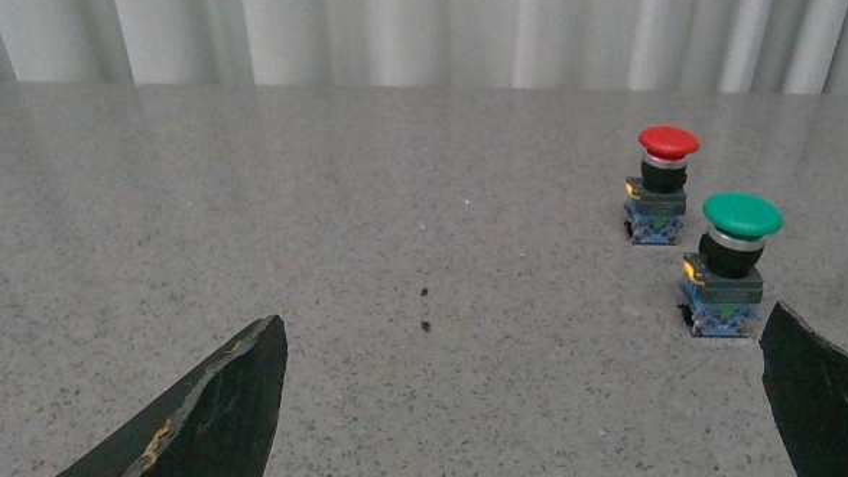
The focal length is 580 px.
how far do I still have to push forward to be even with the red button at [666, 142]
About 26.2 cm.
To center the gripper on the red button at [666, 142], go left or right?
Right.
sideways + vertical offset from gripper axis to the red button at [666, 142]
12.3 cm to the right; 7.8 cm down.
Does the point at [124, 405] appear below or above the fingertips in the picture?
Below.
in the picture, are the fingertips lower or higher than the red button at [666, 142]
Lower.
